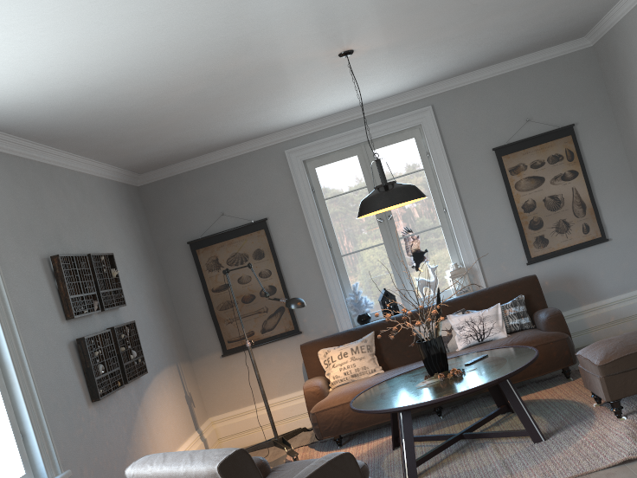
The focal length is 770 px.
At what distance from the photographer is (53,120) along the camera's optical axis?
4.73 meters

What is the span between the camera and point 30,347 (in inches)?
171

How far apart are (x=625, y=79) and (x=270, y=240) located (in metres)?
3.46

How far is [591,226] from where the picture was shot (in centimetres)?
702

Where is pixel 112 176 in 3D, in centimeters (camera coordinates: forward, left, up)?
(665, 175, 53)

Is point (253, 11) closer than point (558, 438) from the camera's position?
Yes

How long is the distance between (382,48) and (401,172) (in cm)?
207

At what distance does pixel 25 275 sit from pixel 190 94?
1528 mm

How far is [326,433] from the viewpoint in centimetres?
592

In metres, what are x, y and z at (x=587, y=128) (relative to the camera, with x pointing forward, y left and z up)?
(7.07, -2.50, 1.03)

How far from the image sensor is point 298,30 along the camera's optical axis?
4367 millimetres

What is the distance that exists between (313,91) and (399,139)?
4.92ft

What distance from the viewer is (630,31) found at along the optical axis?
6.13m

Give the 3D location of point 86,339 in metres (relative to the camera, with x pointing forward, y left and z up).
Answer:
(4.92, 1.46, -0.64)

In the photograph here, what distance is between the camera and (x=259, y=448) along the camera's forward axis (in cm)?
618

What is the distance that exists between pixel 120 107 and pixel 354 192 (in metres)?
2.89

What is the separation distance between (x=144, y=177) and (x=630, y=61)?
4.44m

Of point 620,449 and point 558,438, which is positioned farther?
point 558,438

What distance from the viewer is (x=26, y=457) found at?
4.00m

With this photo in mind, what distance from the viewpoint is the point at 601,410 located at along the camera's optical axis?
189 inches

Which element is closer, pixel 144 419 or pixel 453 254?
pixel 144 419

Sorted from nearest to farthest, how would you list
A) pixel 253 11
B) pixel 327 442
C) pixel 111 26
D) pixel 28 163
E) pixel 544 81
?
pixel 111 26
pixel 253 11
pixel 28 163
pixel 327 442
pixel 544 81

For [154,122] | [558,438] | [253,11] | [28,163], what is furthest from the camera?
[154,122]
